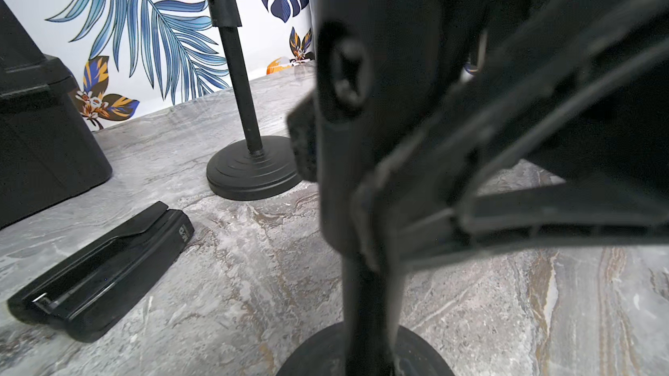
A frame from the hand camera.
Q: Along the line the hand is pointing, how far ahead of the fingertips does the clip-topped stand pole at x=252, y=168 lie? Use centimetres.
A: Estimated 22.6 centimetres.
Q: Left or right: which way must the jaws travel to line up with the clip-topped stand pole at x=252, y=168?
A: Left, I think.
